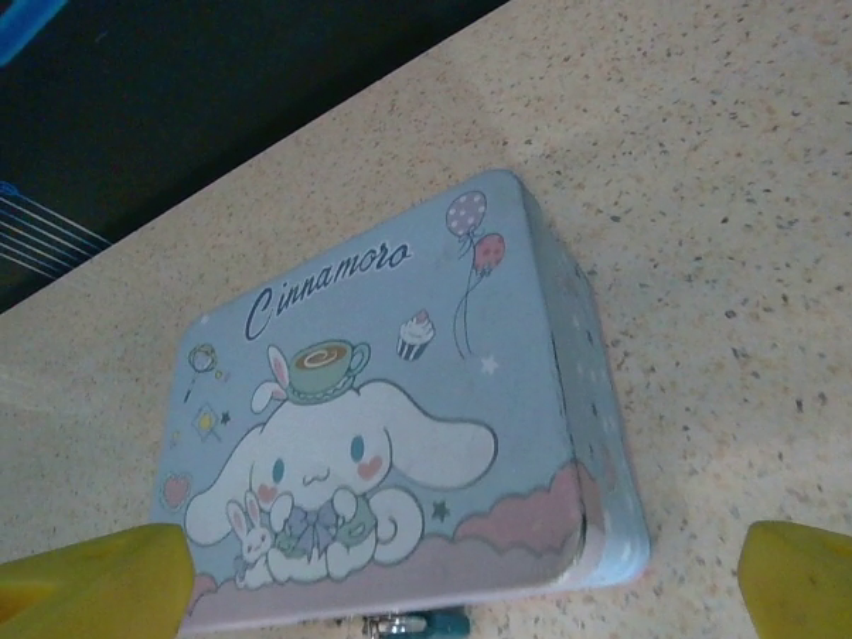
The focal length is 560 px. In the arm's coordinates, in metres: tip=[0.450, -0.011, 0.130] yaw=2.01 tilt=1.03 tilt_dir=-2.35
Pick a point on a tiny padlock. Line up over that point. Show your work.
Tiny padlock: at (418, 626)
Going straight down, the gripper lands at: (560, 570)
Error right in the picture ≈ -0.070 m
Error up in the picture ≈ -0.012 m
Picture right, in the arm's axes = (cos(yaw), sin(yaw)) = (cos(2.01), sin(2.01)) = (-0.425, 0.905)
Picture up, in the arm's axes = (-sin(yaw), cos(yaw)) = (-0.905, -0.425)
Move = error right × picture right + error up × picture up = -0.070 × (-0.425, 0.905) + (-0.012) × (-0.905, -0.425) = (0.041, -0.058) m
New position = tip + move = (0.450, -0.011) + (0.041, -0.058) = (0.491, -0.069) m
Length of the move = √(0.041² + (-0.058)²) = 0.071 m
Lined up before the move (within 0.02 m)? 0.071 ≥ 0.02, so no
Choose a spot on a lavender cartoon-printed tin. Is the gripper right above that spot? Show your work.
Lavender cartoon-printed tin: at (382, 424)
Going straight down, the gripper lands at: (560, 570)
Error right in the picture ≈ -0.052 m
Error up in the picture ≈ 0.043 m
Picture right, in the arm's axes = (cos(yaw), sin(yaw)) = (cos(2.01), sin(2.01)) = (-0.425, 0.905)
Picture up, in the arm's axes = (-sin(yaw), cos(yaw)) = (-0.905, -0.425)
Move = error right × picture right + error up × picture up = -0.052 × (-0.425, 0.905) + 0.043 × (-0.905, -0.425) = (-0.017, -0.065) m
New position = tip + move = (0.450, -0.011) + (-0.017, -0.065) = (0.433, -0.076) m
Length of the move = √((-0.017)² + (-0.065)²) = 0.067 m
Lined up (within 0.02 m)? 0.067 ≥ 0.02, so no
